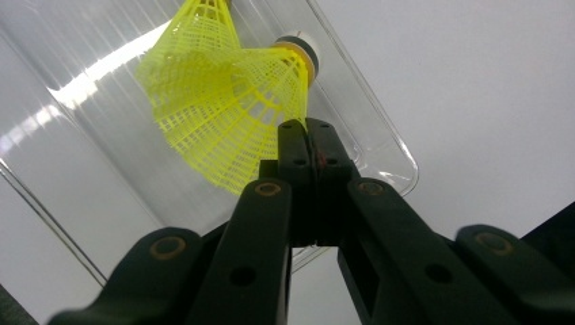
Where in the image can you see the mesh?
(286, 96)

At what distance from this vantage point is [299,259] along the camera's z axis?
0.737 feet

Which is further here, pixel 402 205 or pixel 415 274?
pixel 402 205

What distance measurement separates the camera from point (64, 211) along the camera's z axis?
205 millimetres

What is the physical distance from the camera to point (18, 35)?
0.613 feet

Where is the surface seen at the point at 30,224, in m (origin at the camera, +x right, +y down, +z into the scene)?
(-0.179, 0.043, 0.204)

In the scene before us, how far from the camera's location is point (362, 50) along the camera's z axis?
206mm

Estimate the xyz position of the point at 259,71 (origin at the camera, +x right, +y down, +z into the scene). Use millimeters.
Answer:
(-13, -43, 139)

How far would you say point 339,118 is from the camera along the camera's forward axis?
0.695ft

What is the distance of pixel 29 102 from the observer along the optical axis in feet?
0.632

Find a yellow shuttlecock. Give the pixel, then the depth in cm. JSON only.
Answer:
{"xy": [238, 102], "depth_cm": 15.0}

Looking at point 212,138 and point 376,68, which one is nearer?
point 212,138

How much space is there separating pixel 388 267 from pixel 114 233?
212 millimetres

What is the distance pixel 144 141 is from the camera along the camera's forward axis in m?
0.202

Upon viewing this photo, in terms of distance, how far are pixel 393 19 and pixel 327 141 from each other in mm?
152

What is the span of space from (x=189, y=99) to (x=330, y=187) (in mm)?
91

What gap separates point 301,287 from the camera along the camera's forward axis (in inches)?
8.99

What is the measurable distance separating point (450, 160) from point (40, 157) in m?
0.294

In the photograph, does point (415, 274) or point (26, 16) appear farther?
point (26, 16)
